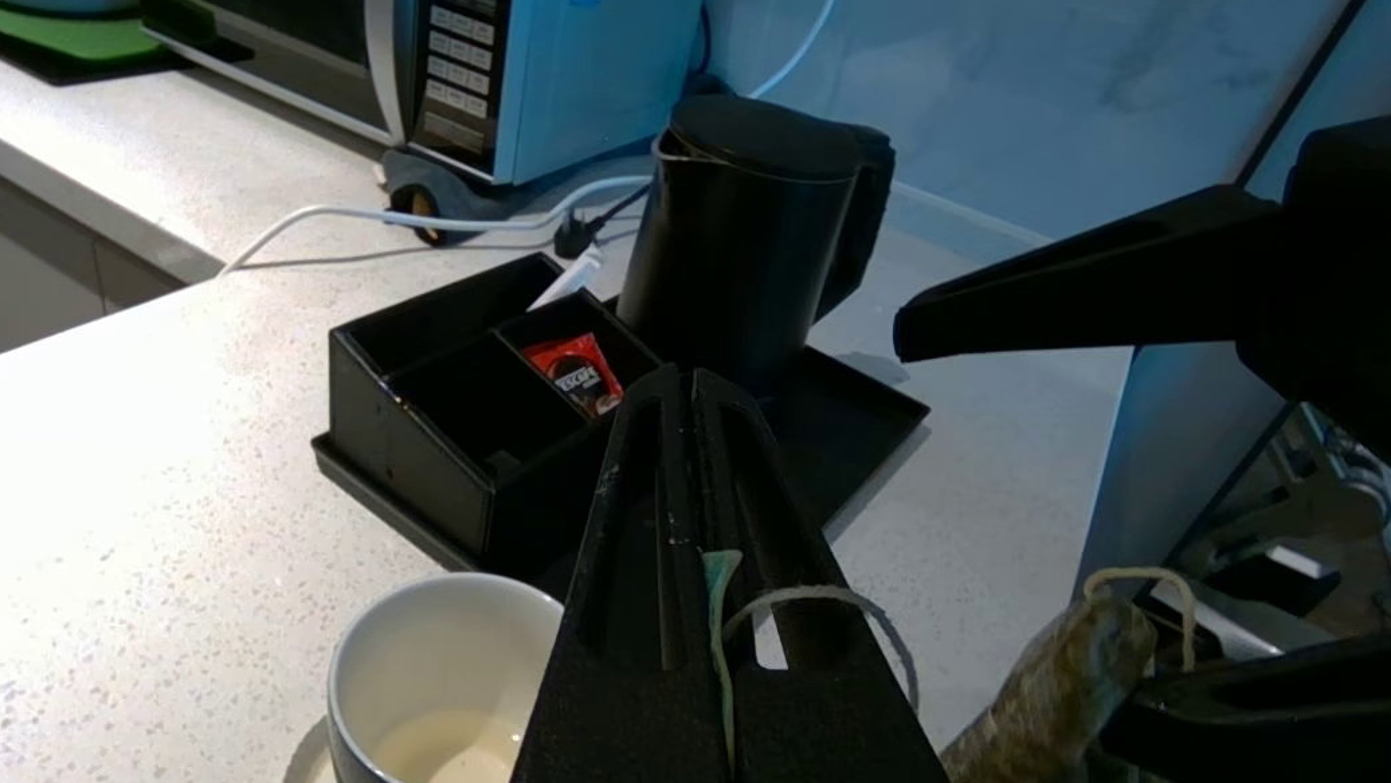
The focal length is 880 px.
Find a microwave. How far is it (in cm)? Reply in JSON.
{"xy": [493, 59], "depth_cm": 70.6}
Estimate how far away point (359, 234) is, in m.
0.717
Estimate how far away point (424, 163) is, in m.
0.761
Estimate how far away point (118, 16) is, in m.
0.973
